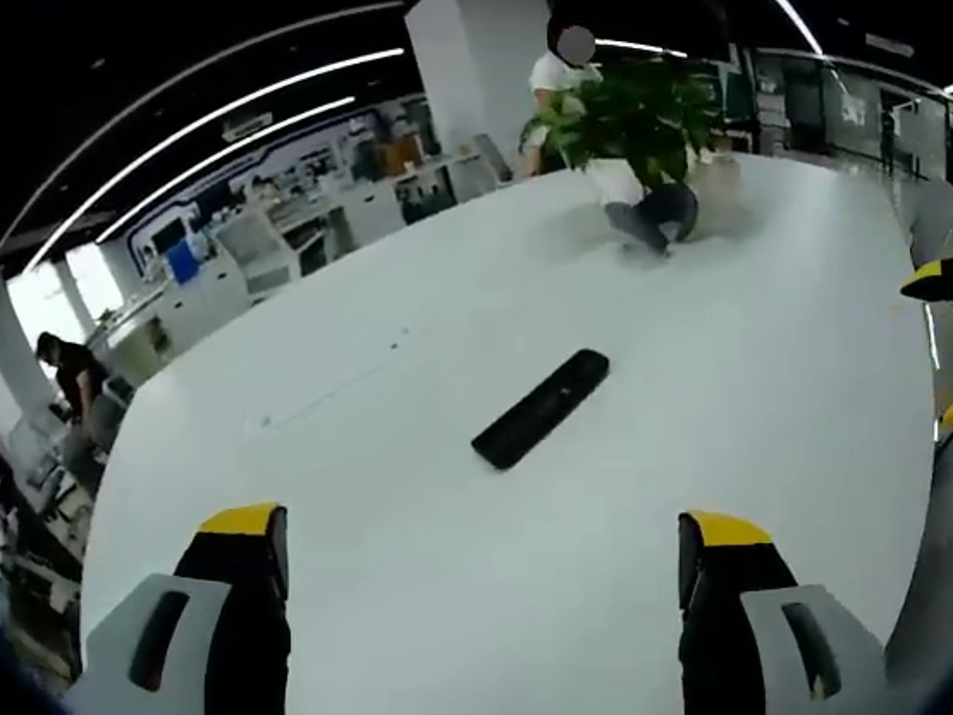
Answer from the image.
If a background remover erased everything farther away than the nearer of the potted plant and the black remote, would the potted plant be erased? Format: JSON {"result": "yes"}
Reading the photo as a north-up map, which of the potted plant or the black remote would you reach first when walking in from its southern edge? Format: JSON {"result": "the black remote"}
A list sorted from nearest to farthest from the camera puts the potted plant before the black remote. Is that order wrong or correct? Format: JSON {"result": "wrong"}
